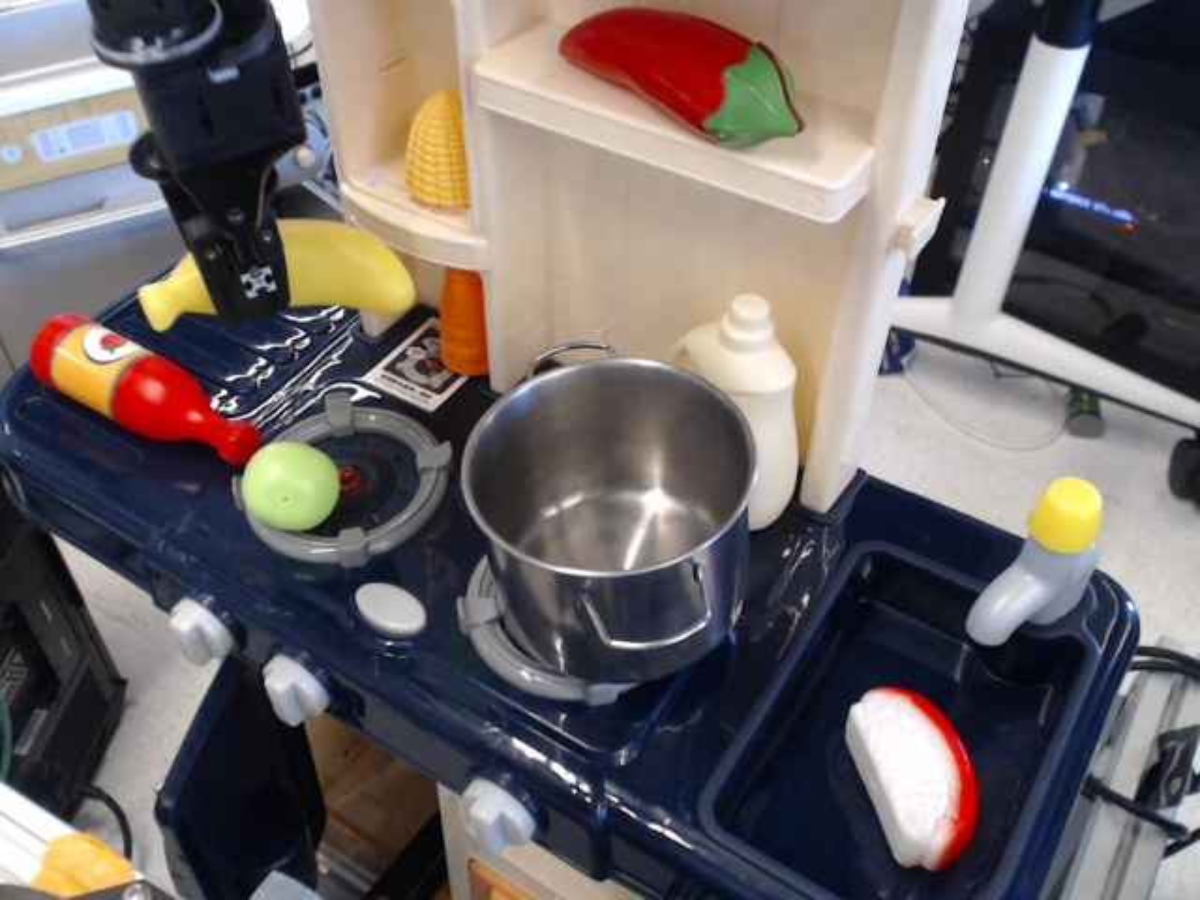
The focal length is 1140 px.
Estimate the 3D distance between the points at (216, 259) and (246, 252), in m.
0.021
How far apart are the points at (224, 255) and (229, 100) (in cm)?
5.1
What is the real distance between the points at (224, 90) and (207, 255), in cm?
5.4
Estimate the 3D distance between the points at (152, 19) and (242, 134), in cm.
4.7
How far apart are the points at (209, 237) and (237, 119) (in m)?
0.040
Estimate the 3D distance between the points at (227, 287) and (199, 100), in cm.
7.1
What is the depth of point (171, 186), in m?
0.416
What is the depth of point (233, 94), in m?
0.367
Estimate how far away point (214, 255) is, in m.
0.385
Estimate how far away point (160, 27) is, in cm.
34.2
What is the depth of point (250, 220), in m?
0.365
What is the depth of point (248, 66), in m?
0.363
